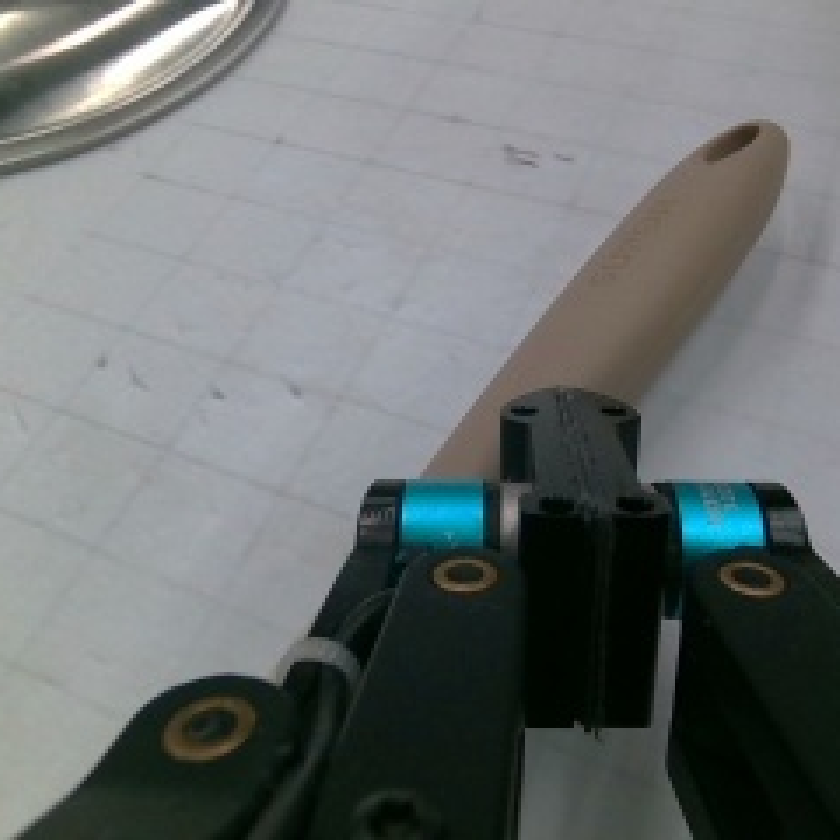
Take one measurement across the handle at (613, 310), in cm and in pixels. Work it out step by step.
Real size ≈ 2.0 cm
Opposite edges: (574, 278), (669, 355)
Size in pixels = √((669 - 574)² + (355 - 278)²) = 122 px
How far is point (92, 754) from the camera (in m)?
0.10
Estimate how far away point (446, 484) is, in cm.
7.8
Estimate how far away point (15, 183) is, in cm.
17.3
